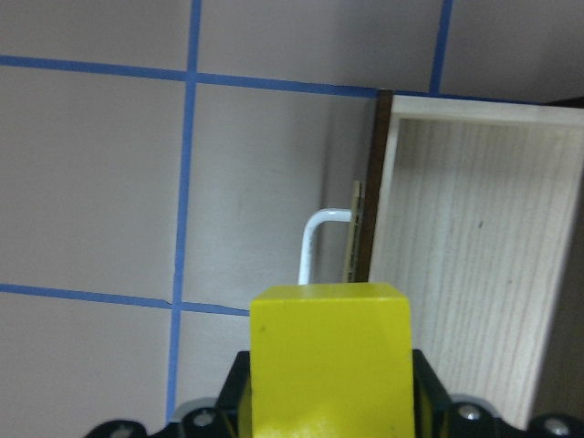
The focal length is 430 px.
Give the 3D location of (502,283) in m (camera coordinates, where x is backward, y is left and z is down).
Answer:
(-0.344, -0.164, 0.052)

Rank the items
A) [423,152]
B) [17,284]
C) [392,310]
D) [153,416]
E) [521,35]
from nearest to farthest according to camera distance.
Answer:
1. [392,310]
2. [423,152]
3. [521,35]
4. [17,284]
5. [153,416]

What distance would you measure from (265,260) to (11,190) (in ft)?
0.928

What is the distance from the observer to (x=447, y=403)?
0.116 meters

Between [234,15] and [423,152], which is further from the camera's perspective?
[234,15]

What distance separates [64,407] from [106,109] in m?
0.358

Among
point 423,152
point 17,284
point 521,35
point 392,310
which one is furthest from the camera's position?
point 17,284

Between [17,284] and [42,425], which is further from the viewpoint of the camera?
[42,425]

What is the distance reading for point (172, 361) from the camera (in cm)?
49.5

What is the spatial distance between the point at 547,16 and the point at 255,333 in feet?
1.450

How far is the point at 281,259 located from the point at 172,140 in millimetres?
170

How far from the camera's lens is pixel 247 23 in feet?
1.370

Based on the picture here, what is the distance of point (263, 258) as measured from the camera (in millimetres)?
469

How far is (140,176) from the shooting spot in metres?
0.451

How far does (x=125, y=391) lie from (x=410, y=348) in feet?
1.549

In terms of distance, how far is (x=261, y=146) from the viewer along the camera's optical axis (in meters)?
0.443

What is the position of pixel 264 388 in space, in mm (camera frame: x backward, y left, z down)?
(-134, 11, 54)

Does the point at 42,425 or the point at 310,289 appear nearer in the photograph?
the point at 310,289

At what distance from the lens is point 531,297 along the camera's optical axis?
34.4cm

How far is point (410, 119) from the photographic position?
0.318 m

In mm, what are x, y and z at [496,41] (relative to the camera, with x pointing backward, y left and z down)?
(-417, -194, -174)

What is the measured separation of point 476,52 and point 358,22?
121 mm

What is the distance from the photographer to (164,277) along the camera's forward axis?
18.68 inches
